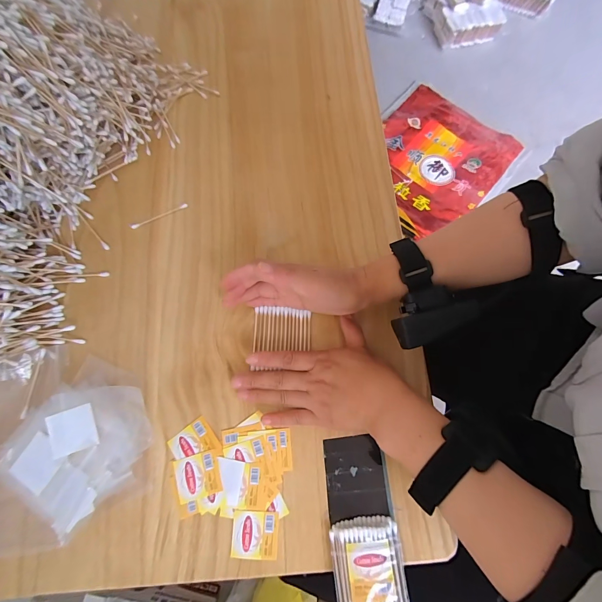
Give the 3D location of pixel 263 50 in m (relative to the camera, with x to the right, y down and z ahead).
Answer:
(-0.055, -0.366, 0.455)

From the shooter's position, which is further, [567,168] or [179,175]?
[179,175]

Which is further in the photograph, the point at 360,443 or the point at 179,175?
the point at 179,175

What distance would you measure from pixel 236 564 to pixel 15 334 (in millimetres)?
321

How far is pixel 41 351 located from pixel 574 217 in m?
0.505

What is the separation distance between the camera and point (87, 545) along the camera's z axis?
29.2 cm

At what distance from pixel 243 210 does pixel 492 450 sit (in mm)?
350

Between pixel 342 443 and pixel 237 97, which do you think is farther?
pixel 237 97

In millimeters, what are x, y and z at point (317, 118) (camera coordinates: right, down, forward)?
(24, -253, 430)

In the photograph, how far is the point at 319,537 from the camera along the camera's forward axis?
0.294 metres

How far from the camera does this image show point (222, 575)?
0.939 feet

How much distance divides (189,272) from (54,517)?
260 millimetres

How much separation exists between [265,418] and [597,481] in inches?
9.60

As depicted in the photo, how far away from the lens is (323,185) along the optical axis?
400mm

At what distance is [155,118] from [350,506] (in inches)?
20.86

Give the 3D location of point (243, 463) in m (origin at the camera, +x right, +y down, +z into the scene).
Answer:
(-0.057, 0.161, 0.308)

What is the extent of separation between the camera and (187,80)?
17.56 inches

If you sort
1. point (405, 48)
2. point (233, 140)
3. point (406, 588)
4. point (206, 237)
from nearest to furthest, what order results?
point (406, 588)
point (206, 237)
point (233, 140)
point (405, 48)

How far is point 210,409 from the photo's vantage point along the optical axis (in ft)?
1.065

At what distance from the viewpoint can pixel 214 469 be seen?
30.7 cm

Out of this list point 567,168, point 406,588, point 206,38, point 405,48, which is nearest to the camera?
point 567,168

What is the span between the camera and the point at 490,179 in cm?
99.3

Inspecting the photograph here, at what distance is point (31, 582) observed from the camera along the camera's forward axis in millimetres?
286
